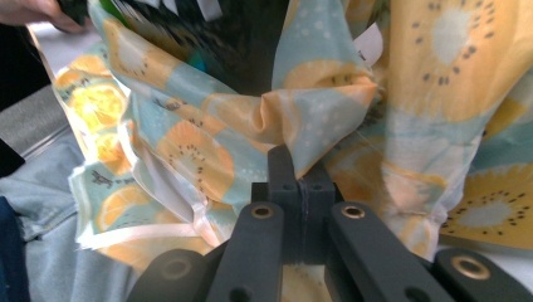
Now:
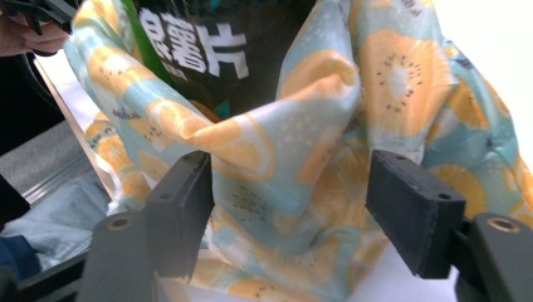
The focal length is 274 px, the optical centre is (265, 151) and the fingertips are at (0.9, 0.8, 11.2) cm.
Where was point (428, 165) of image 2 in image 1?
[491, 163]
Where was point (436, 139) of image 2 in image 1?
[515, 126]
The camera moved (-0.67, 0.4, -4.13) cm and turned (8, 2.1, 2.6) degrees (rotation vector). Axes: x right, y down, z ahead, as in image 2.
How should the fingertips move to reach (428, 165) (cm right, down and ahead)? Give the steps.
Match in image 1: (491, 163)
Lens distortion: small
Without the rotation = (491, 163) rotated by (-8, -2.1, -2.6) degrees = (479, 191)
Shift in x = 479 - 428 = 51 px
Pixels from centre = 479 - 265 = 214 px
Depth = (focal length · move right - pixels from centre · move ahead) / shift = (274 · (-0.67) - 214 · (-4.13)) / 51 = (-183.58 - (-883.82)) / 51 = 700.24 / 51 = 13.7 cm
Right of the camera = (x - centre x) · depth / focal length = (428 - 265) · 13.7 / 274 = 8.2 cm
Down from the camera = (y - centre y) · depth / focal length = (165 - 151) · 13.7 / 274 = 0.7 cm
Offset = (right, down, depth) - fingertips = (8.2, 0.7, 13.7) - (0.9, 0.8, 11.2) = (7.3, -0.1, 2.5) cm
Is that point where the fingertips would close? no
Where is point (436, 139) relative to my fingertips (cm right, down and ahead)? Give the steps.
Match in image 1: (515, 126)
Lens distortion: small
Without the rotation = (515, 126) rotated by (-8, -2.1, -2.6) degrees = (495, 154)
Shift in x = 495 - 436 = 59 px
Pixels from centre = 495 - 265 = 230 px
Depth = (focal length · move right - pixels from centre · move ahead) / shift = (274 · (-0.67) - 230 · (-4.13)) / 59 = (-183.58 - (-949.9)) / 59 = 766.32 / 59 = 13.0 cm
Right of the camera = (x - centre x) · depth / focal length = (436 - 265) · 13.0 / 274 = 8.1 cm
Down from the camera = (y - centre y) · depth / focal length = (139 - 151) · 13.0 / 274 = -0.6 cm
Offset = (right, down, depth) - fingertips = (8.1, -0.6, 13.0) - (0.9, 0.8, 11.2) = (7.2, -1.4, 1.8) cm
Is that point where the fingertips would close? no
